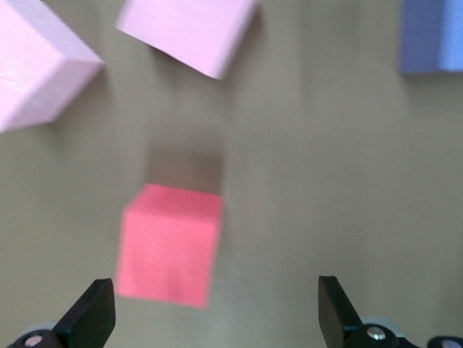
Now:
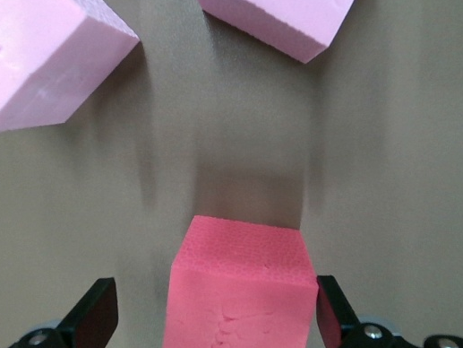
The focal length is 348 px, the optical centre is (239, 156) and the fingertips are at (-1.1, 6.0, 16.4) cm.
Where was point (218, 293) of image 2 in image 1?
[155, 229]
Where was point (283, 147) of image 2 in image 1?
[206, 136]
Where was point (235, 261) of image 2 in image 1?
[166, 210]
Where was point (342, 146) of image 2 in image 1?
[246, 135]
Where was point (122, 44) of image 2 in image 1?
[91, 69]
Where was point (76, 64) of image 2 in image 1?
[59, 85]
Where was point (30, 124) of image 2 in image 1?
[28, 124]
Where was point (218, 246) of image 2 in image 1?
[159, 202]
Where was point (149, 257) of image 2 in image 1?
[116, 215]
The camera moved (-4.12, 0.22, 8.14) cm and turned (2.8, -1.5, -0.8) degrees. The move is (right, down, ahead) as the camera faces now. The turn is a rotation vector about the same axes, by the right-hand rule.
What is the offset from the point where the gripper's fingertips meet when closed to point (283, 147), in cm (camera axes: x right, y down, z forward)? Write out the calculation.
Same point in image 1: (206, 136)
Lens distortion: small
Corrected for the turn = (206, 136) rotated by (-2.8, 1.5, 0.8) degrees = (215, 153)
Disparity in x = 215 - 283 = -68 px
Pixels from centre = 215 - 239 = -24 px
Depth = (focal length × move right - pixels from centre × move ahead) / disparity = (348 × (-4.12) - (-24) × 8.14) / (-68) = (-1433.76 - (-195.36)) / (-68) = -1238.4 / (-68) = 18.2 cm
Right of the camera = (x - centre x) × depth / focal length = (283 - 239) × 18.2 / 348 = 2.3 cm
Down from the camera = (y - centre y) × depth / focal length = (147 - 156) × 18.2 / 348 = -0.5 cm
Offset = (right, down, depth) - fingertips = (2.3, -0.5, 18.2) - (-1.1, 6.0, 16.4) = (3.4, -6.5, 1.8) cm
Between the fingers? no
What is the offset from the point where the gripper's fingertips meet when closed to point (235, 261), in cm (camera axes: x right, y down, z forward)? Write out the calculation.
Same point in image 1: (166, 210)
Lens distortion: small
Corrected for the turn = (166, 210) rotated by (-2.8, 1.5, 0.8) degrees = (174, 226)
Disparity in x = 174 - 235 = -61 px
Pixels from centre = 174 - 239 = -65 px
Depth = (focal length × move right - pixels from centre × move ahead) / disparity = (348 × (-4.12) - (-65) × 8.14) / (-61) = (-1433.76 - (-529.1)) / (-61) = -904.66 / (-61) = 14.8 cm
Right of the camera = (x - centre x) × depth / focal length = (235 - 239) × 14.8 / 348 = -0.2 cm
Down from the camera = (y - centre y) × depth / focal length = (261 - 156) × 14.8 / 348 = 4.5 cm
Offset = (right, down, depth) - fingertips = (-0.2, 4.5, 14.8) - (-1.1, 6.0, 16.4) = (0.9, -1.5, -1.6) cm
Between the fingers? maybe
